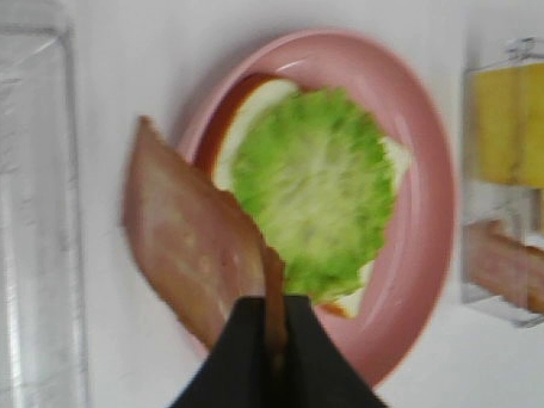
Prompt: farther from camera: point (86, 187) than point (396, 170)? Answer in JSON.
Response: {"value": false}

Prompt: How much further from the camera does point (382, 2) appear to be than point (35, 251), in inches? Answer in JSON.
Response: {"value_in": 4.8}

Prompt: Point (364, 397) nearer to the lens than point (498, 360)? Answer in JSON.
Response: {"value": true}

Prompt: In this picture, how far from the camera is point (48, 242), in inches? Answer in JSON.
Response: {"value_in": 10.5}

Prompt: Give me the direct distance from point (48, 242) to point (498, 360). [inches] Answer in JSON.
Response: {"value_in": 14.9}

